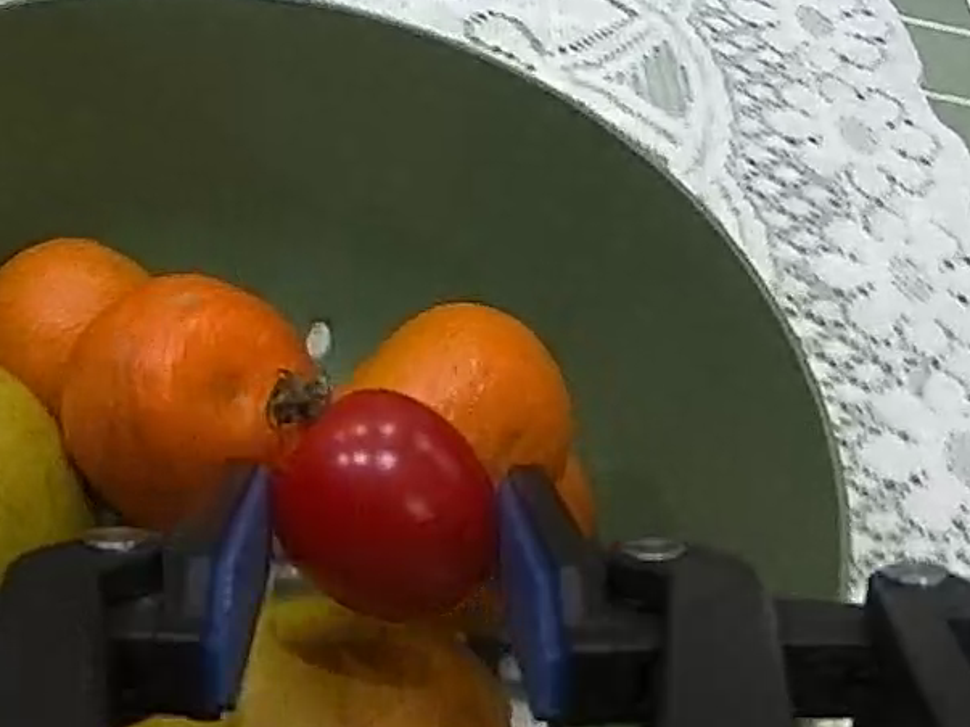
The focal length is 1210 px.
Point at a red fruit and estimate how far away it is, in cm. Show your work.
Location: (383, 499)
Edges: (306, 428), (472, 594)
Span in the image = √((472 − 306)² + (594 − 428)²) = 235 px
Physical span ≈ 2.9 cm
Distance = focal length × physical span / span in the image = 1210 × 2.9 / 235 = 14.9 cm
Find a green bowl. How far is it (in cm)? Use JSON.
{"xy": [346, 164], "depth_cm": 24.9}
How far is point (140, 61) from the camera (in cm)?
23.9
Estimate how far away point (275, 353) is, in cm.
19.7
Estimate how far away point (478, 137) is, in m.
0.238
